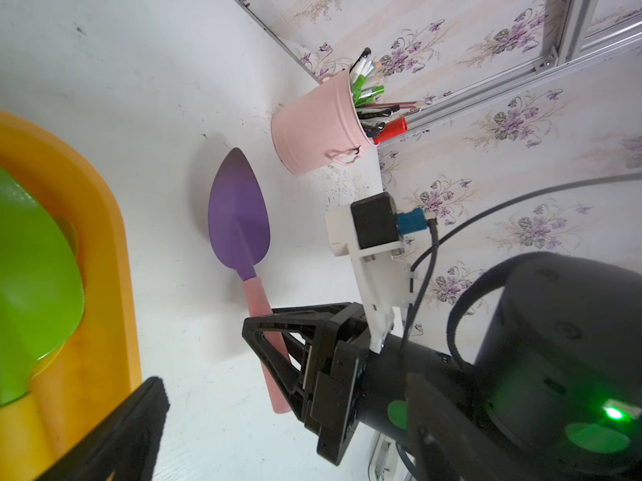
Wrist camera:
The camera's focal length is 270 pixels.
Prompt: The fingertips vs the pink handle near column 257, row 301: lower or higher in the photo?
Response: The fingertips are lower in the photo.

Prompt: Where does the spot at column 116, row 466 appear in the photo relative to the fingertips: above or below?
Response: In the photo, the spot at column 116, row 466 is below the fingertips.

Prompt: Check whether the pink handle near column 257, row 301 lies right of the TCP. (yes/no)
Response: No.

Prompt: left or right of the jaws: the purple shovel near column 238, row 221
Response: Left, as far as I can tell.

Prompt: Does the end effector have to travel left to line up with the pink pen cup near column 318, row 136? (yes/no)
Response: No.

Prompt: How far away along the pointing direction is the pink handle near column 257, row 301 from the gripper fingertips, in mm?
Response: 122mm along the approach axis.

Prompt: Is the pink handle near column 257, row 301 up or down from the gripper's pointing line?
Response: Shift down.

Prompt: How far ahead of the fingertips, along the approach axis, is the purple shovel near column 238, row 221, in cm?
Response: Approximately 16.5cm.

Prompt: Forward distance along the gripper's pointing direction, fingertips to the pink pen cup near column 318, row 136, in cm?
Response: Approximately 28.4cm.

